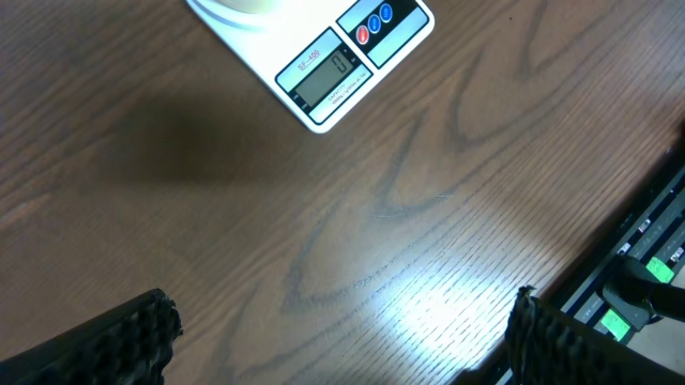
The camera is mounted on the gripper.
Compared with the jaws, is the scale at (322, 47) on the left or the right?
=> Left, as far as I can tell.
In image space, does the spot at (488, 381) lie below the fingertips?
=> Yes.
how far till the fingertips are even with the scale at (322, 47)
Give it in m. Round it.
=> Around 0.25 m forward.
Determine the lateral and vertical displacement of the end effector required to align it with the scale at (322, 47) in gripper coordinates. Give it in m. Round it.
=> Go 0.02 m left and 0.05 m up.
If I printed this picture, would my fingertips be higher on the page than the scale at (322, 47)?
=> No.
